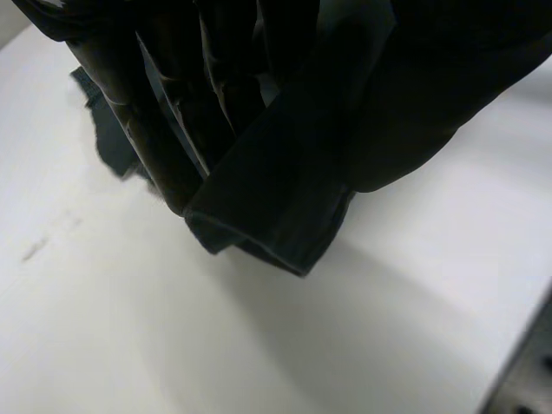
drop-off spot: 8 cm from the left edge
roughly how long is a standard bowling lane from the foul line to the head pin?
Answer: it's about 18 metres, or 60 feet.
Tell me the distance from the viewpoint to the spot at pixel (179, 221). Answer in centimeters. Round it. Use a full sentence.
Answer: The spot at pixel (179, 221) sits 26 centimeters from the camera.
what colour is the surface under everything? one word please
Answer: white
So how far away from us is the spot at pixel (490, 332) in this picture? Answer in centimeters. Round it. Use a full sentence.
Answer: The estimated depth of the spot at pixel (490, 332) from the camera is 17 centimeters.
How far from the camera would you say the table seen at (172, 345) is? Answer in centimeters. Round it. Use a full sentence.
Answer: The z-distance from the camera to the table seen at (172, 345) is 22 centimeters.
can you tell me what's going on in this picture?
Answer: a black robotic hand is over a white surface with some dark, folded fabric by its fingers.
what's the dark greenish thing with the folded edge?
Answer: a piece of dark fabric
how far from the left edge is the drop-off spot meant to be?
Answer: 8 cm
